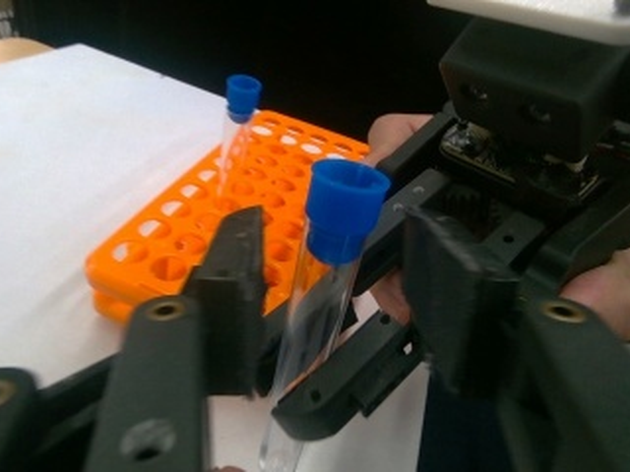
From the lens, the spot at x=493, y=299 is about 73mm away.
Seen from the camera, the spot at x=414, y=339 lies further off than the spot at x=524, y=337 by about 57mm.
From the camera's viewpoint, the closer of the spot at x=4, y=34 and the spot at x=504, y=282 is the spot at x=504, y=282.
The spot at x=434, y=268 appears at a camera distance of 88mm.
